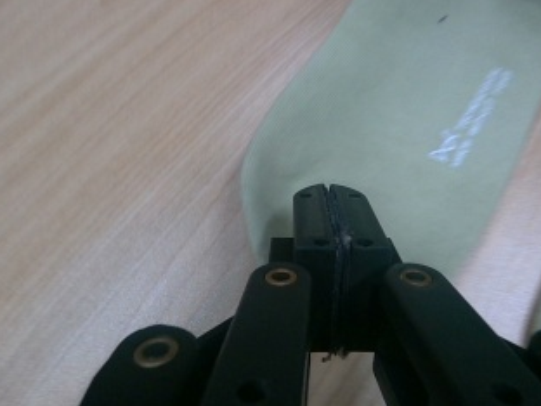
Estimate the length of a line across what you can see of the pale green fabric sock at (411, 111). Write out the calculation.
Physical span: about 8.0 cm
Endpoints: (317, 54), (510, 171)
Span in the image = sqrt((510 - 317)^2 + (171 - 54)^2) = 226 px
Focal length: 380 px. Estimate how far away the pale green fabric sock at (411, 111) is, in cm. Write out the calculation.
Distance from the camera = focal length * physical span / span in the image = 380 * 8.0 / 226 = 13.5 cm
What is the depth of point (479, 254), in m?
0.115
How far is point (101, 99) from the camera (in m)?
0.143
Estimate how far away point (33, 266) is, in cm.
12.2
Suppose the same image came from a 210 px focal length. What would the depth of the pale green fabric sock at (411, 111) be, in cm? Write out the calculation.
Distance from the camera = focal length * physical span / span in the image = 210 * 8.0 / 226 = 7.4 cm
